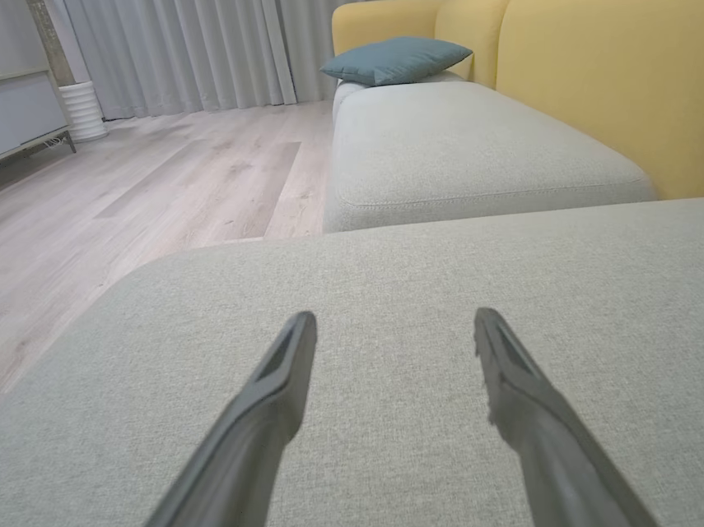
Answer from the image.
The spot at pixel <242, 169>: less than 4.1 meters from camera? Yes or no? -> yes
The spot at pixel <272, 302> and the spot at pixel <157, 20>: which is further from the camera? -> spot at pixel <157, 20>
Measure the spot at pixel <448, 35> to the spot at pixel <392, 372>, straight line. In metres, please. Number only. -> 2.35
